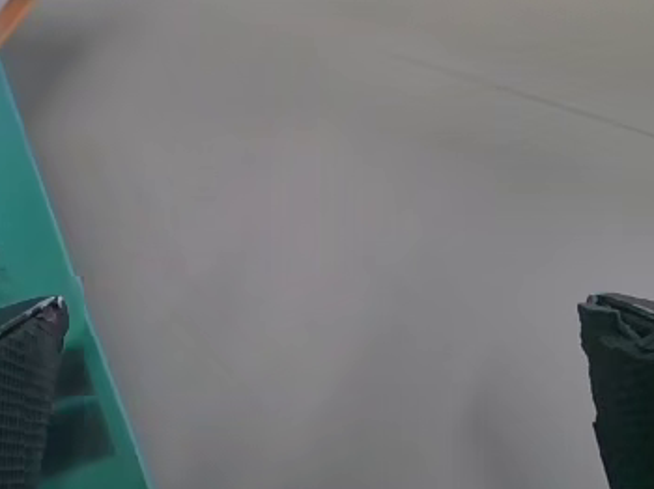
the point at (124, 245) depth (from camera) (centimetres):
16.9
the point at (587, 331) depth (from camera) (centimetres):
10.1
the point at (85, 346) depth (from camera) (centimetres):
12.7
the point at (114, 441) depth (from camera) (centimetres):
11.4
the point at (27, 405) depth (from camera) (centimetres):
8.3
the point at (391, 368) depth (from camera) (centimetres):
15.0
